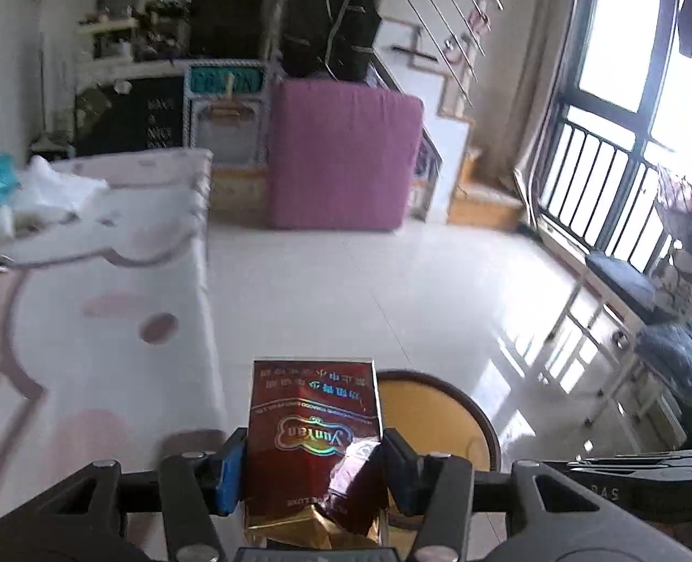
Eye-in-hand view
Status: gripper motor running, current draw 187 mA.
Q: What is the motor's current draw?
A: The motor's current draw is 187 mA.
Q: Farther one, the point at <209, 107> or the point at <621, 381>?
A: The point at <209, 107>
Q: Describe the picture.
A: A black gripper holds an upside-down dark red and gold cigarette pack in a bright room with a table, a purple upholstered block, stairs and tall windows.
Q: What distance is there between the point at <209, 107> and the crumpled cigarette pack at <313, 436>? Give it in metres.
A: 1.95 metres
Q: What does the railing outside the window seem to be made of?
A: It seems to be made of dark metal.
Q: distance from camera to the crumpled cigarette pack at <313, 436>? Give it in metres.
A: 0.12 metres
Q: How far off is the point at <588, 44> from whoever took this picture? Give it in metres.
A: 2.00 metres
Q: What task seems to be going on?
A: Gripping and holding a cigarette pack.
